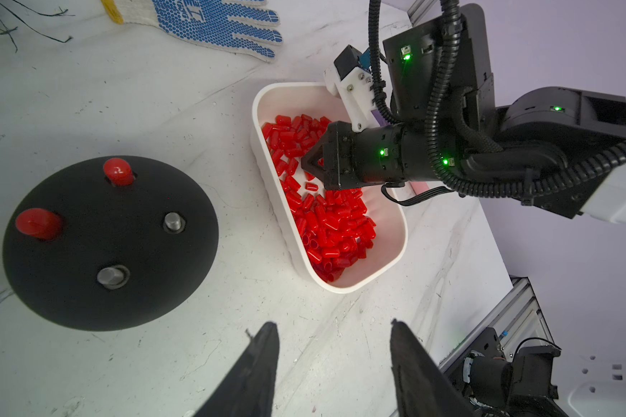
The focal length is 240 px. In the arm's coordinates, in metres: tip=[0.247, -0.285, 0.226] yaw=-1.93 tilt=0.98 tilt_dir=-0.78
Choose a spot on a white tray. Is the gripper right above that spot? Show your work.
White tray: pixel (389, 247)
Going straight down, the gripper lands at: (238, 316)
Error right in the image ~ 0.180 m
Error up in the image ~ 0.081 m
Image right, in the arm's axes = (cos(yaw), sin(yaw)) = (cos(-1.93), sin(-1.93)) = (-0.352, -0.936)
Image up, in the arm's axes = (-sin(yaw), cos(yaw)) = (0.936, -0.352)
Move = error right * image right + error up * image up = 0.180 * (-0.352, -0.936) + 0.081 * (0.936, -0.352) = (0.012, -0.197) m
Goal = tip + move = (0.247, -0.285) + (0.012, -0.197) = (0.259, -0.482) m
Distance to move = sqrt(0.012**2 + (-0.197)**2) = 0.197 m
Lined up (within 0.02 m)? 0.197 >= 0.02, so no
